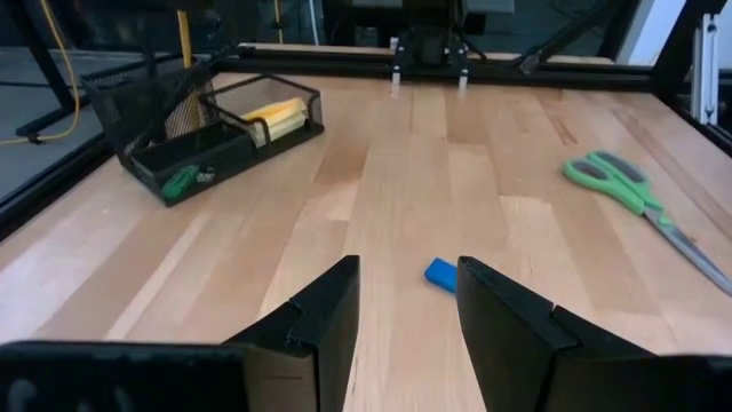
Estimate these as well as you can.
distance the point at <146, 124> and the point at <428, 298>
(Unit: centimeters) 31.8 centimeters
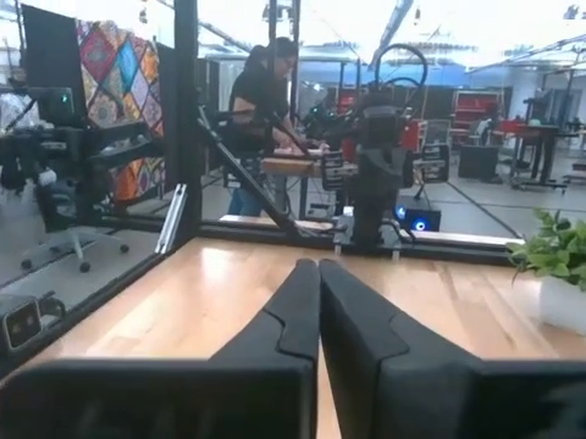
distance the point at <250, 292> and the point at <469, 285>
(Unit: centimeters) 34.7 centimeters
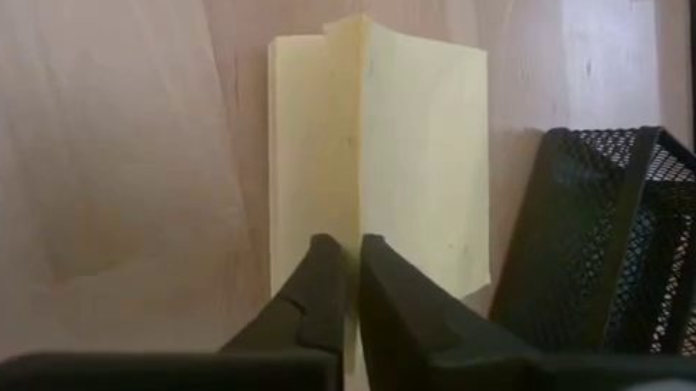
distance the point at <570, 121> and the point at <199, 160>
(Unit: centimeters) 15.0 centimeters
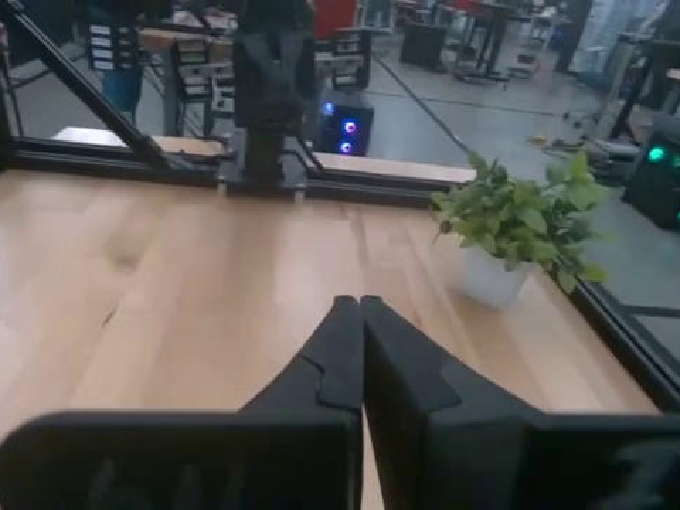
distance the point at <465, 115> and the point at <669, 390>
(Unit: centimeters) 484.2 centimeters
